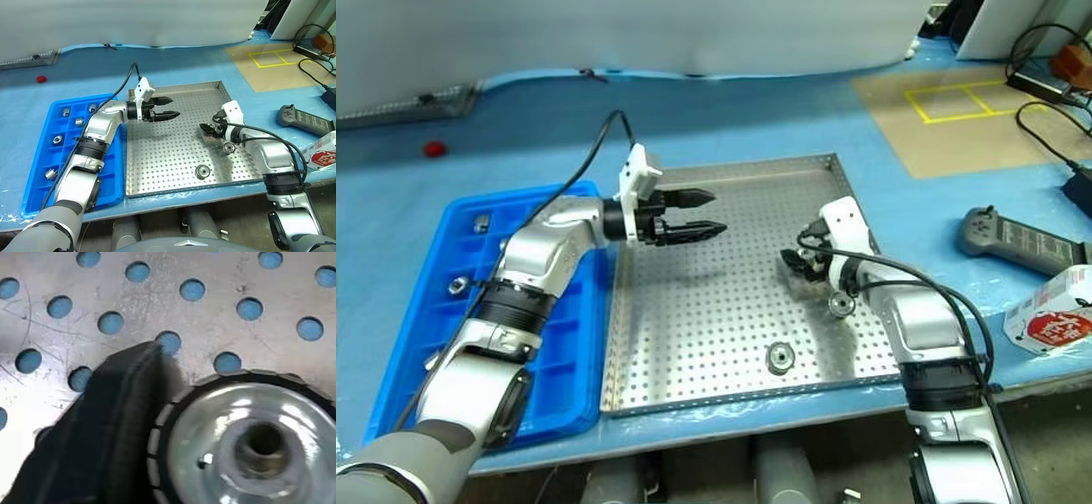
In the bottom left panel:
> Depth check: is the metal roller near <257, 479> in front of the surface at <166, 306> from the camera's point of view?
Yes
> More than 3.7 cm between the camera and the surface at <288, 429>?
Yes
